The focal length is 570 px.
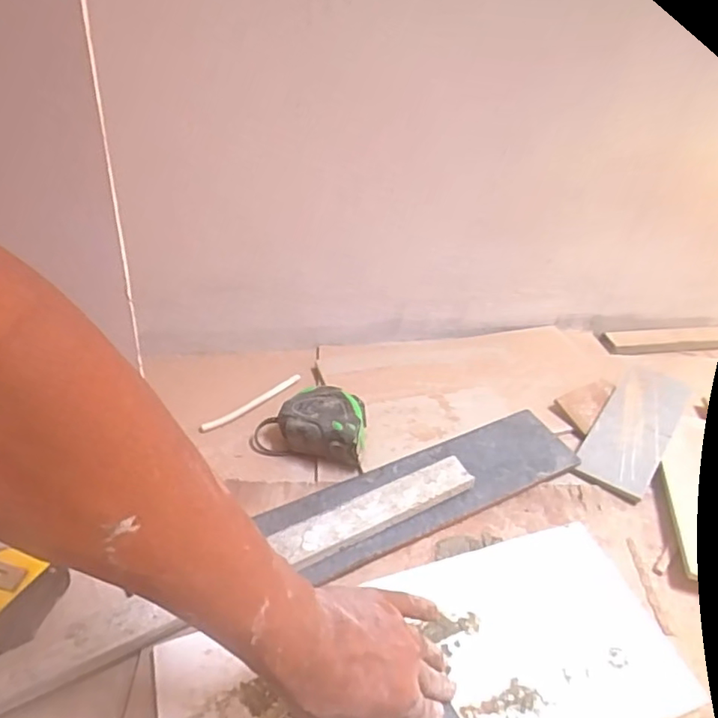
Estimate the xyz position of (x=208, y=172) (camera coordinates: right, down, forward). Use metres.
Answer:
(-0.155, -0.193, 0.588)

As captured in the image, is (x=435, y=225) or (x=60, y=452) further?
(x=435, y=225)

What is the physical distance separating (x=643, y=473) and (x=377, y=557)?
303 mm

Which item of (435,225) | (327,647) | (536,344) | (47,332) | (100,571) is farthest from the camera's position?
(536,344)

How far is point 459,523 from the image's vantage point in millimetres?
550

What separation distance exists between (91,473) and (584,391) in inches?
23.24

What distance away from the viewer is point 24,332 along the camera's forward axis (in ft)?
0.636

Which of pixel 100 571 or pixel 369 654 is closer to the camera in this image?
pixel 100 571

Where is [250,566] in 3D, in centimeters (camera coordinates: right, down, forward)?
(-5.5, 10.5, 28.9)

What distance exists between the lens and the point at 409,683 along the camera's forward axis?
1.130 ft

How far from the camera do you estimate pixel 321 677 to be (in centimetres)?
32.2

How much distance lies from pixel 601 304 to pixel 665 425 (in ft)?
0.761

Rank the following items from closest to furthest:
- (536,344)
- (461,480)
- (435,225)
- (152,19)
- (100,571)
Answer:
1. (100,571)
2. (152,19)
3. (461,480)
4. (435,225)
5. (536,344)

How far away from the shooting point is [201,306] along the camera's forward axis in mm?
702

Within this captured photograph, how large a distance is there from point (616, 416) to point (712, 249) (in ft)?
0.935

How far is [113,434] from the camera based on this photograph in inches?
8.65

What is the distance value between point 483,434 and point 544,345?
21.2 centimetres

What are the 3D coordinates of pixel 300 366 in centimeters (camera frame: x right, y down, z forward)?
(-7.5, 1.0, 73.3)

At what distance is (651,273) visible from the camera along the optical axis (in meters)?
0.769

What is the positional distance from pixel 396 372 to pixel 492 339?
0.516 ft

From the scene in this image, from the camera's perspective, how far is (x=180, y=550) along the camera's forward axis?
0.841ft

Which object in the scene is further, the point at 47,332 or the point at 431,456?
the point at 431,456

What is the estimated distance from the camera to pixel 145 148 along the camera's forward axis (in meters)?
0.577
